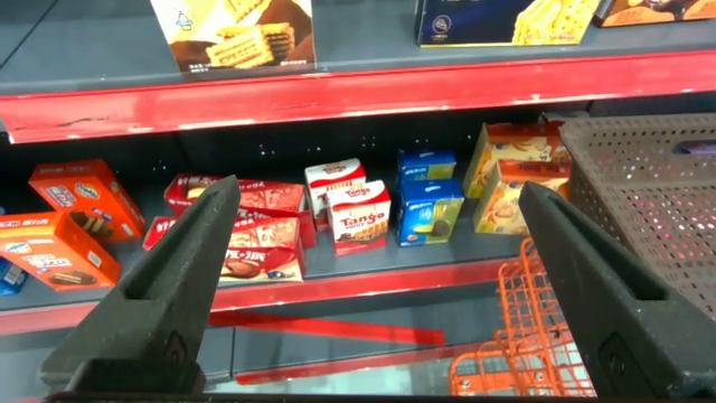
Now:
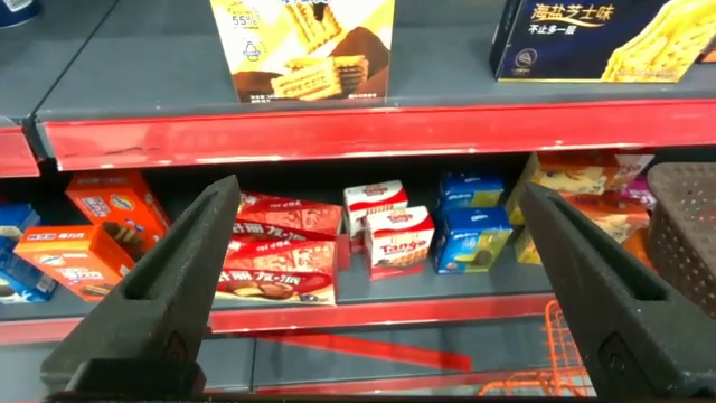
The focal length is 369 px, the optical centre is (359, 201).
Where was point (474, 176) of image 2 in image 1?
[428, 151]
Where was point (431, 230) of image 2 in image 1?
[387, 201]
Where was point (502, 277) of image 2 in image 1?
[462, 246]
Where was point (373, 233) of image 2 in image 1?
[332, 207]
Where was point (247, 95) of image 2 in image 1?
[186, 65]
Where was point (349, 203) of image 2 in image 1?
[310, 181]
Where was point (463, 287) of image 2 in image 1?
[425, 257]
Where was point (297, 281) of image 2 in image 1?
[262, 257]
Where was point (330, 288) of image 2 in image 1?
[295, 263]
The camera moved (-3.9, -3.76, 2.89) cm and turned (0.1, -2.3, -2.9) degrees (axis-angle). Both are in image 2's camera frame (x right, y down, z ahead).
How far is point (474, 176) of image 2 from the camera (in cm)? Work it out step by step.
Match in image 1: (428, 151)
Lens distortion: small
Without the rotation = (428, 151) rotated by (-0.1, 2.3, 2.9) degrees = (446, 155)
Disparity in x = 446 - 474 = -28 px
Pixels from centre = 446 - 359 = 87 px
Depth = (focal length * move right - pixels from centre * move ahead) / disparity = (369 * (-3.9) - 87 * 2.89) / (-28) = (-1439.1 - 251.43) / (-28) = -1690.53 / (-28) = 60.4 cm
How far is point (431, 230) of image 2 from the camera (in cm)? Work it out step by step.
Match in image 1: (387, 201)
Lens distortion: small
Without the rotation = (387, 201) rotated by (-0.1, 2.3, 2.9) degrees = (402, 203)
Disparity in x = 402 - 431 = -29 px
Pixels from centre = 402 - 359 = 43 px
Depth = (focal length * move right - pixels from centre * move ahead) / disparity = (369 * (-3.9) - 43 * 2.89) / (-29) = (-1439.1 - 124.27) / (-29) = -1563.37 / (-29) = 53.9 cm
